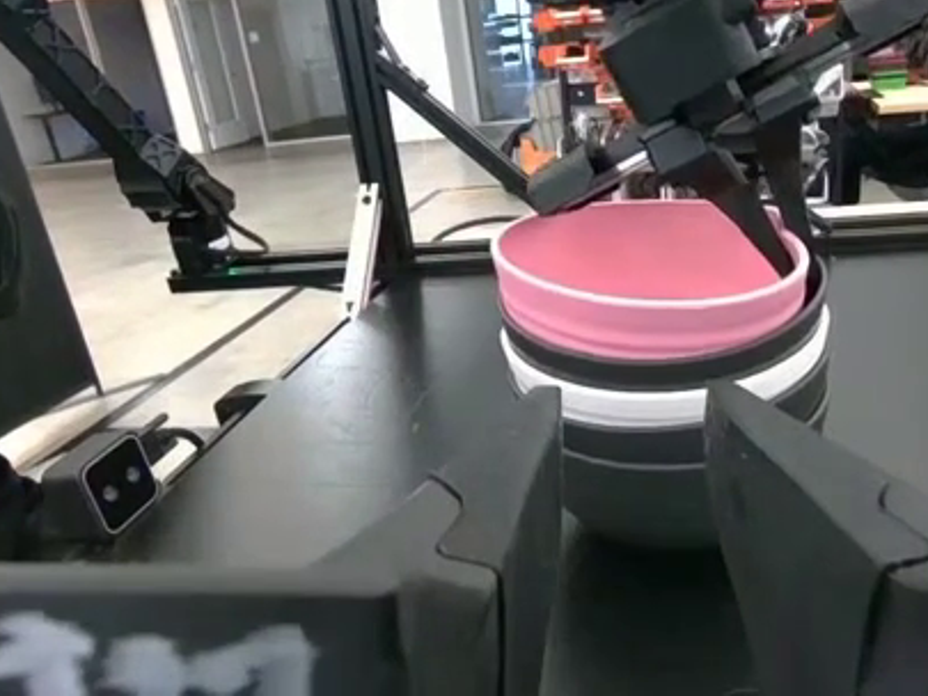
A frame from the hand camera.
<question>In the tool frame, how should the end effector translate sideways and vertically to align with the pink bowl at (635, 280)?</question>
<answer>right by 1.1 inches and down by 2.8 inches</answer>
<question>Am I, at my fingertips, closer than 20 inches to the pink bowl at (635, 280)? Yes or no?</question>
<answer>yes</answer>
